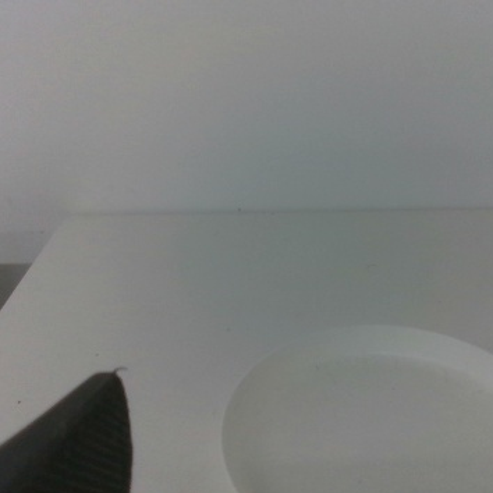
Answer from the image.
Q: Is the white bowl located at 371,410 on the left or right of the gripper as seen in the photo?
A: right
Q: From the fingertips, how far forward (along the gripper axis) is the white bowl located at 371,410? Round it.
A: roughly 22 centimetres
